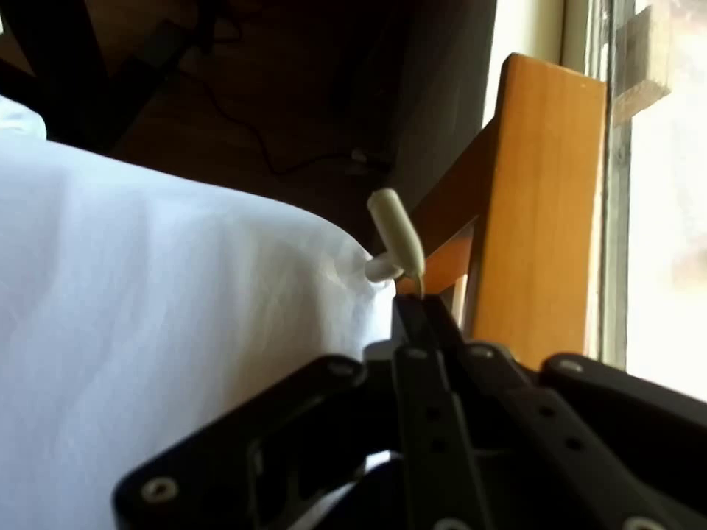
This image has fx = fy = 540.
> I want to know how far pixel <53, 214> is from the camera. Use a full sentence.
Pixel <53, 214> is at a depth of 351 millimetres.
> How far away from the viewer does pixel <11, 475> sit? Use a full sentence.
The z-distance from the camera to pixel <11, 475> is 303 millimetres.
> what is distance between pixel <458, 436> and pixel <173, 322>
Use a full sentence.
The 3D distance between pixel <458, 436> and pixel <173, 322> comes to 291 millimetres.
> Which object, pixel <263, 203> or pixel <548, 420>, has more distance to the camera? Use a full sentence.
Given pixel <263, 203> and pixel <548, 420>, the farther one from the lens is pixel <263, 203>.
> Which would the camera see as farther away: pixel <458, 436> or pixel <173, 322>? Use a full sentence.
Between pixel <458, 436> and pixel <173, 322>, the more distant from the lens is pixel <173, 322>.
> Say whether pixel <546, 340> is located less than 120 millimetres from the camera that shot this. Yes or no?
no
